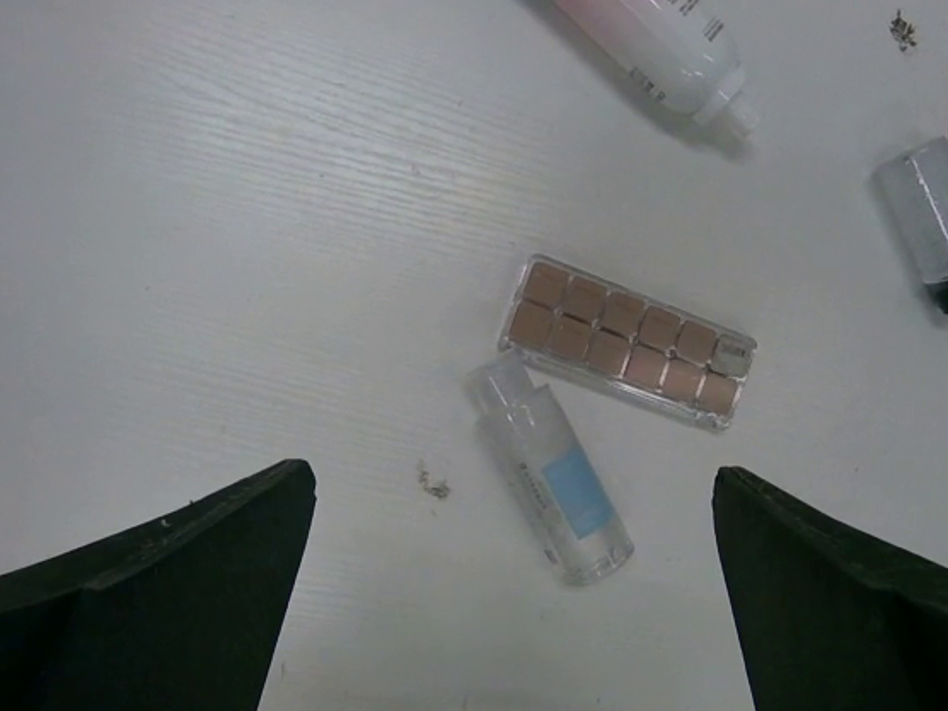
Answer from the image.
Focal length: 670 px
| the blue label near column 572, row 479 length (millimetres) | 37 |
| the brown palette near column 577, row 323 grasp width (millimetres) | 51 |
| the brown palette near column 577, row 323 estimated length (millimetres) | 126 |
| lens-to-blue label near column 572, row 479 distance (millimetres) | 308 |
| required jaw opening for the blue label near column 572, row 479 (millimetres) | 22 |
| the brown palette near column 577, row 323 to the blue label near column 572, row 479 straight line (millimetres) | 79 |
